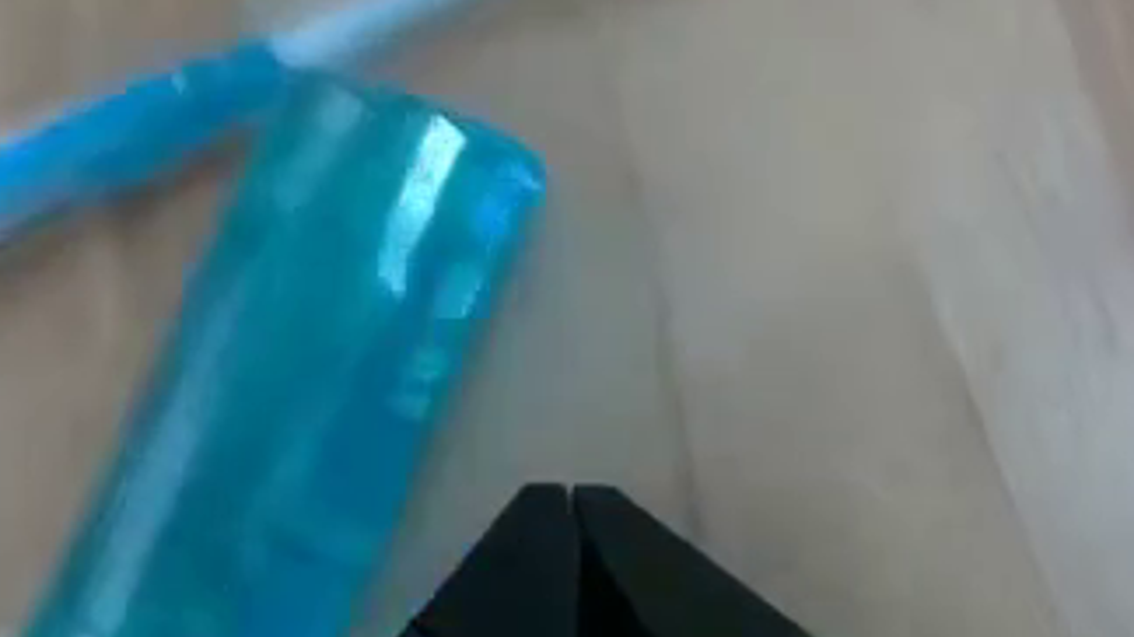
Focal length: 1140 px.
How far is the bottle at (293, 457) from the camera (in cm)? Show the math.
True size ≈ 2.8 cm
Opposite edges: (146, 389), (400, 507)
Size in pixels = sqrt((400 - 146)^2 + (507 - 389)^2) = 280 px
Distance from the camera = focal length * true size / size in pixels = 1140 * 2.8 / 280 = 11.4 cm
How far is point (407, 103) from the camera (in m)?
0.11
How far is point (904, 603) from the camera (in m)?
0.10
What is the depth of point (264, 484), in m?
0.11
